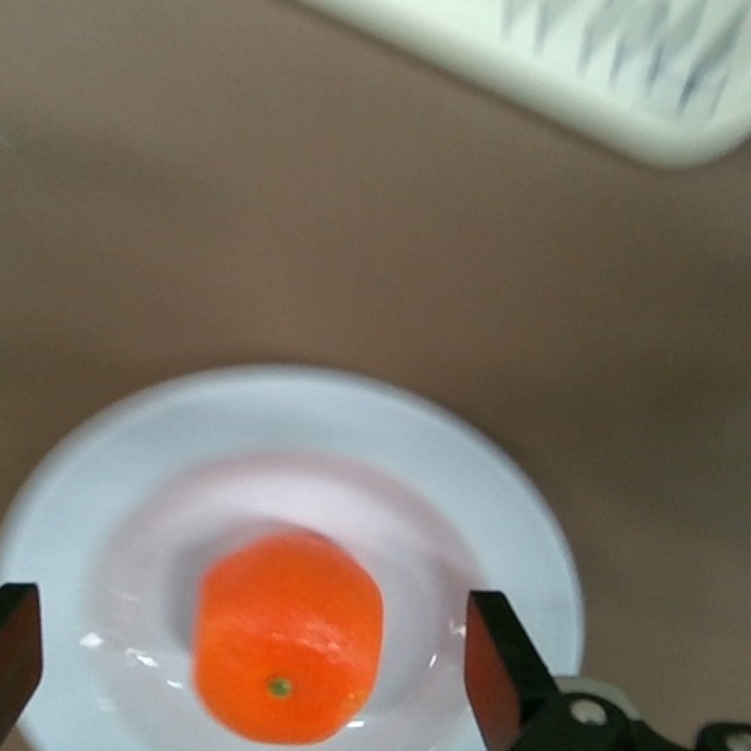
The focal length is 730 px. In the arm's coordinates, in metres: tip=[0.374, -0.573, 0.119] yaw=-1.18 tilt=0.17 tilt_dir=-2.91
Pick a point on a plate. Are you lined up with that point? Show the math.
Plate: pixel (217, 459)
Going straight down, the gripper lands at: (279, 449)
Offset right in the picture: about -0.024 m
Offset up in the picture: about -0.003 m
Picture right, in the arm's axes = (cos(yaw), sin(yaw)) = (cos(-1.18), sin(-1.18)) = (0.381, -0.925)
Picture up, in the arm's axes = (-sin(yaw), cos(yaw)) = (0.925, 0.381)
Move = offset right * picture right + offset up * picture up = -0.024 * (0.381, -0.925) + (-0.003) * (0.925, 0.381) = (-0.012, 0.021) m
Target = tip + move = (0.374, -0.573) + (-0.012, 0.021) = (0.362, -0.552) m
Length of the move = sqrt((-0.012)^2 + 0.021^2) = 0.024 m
Lined up (within 0.02 m)? 0.024 >= 0.02, so no
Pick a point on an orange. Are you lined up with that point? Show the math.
Orange: pixel (287, 614)
Going straight down, the gripper lands at: (279, 449)
Offset right in the picture: about 0.002 m
Offset up in the picture: about -0.051 m
Picture right, in the arm's axes = (cos(yaw), sin(yaw)) = (cos(-1.18), sin(-1.18)) = (0.381, -0.925)
Picture up, in the arm's axes = (-sin(yaw), cos(yaw)) = (0.925, 0.381)
Move = offset right * picture right + offset up * picture up = 0.002 * (0.381, -0.925) + (-0.051) * (0.925, 0.381) = (-0.046, -0.021) m
Target = tip + move = (0.374, -0.573) + (-0.046, -0.021) = (0.328, -0.594) m
Length of the move = sqrt((-0.046)^2 + (-0.021)^2) = 0.051 m
Lined up (within 0.02 m)? 0.051 >= 0.02, so no
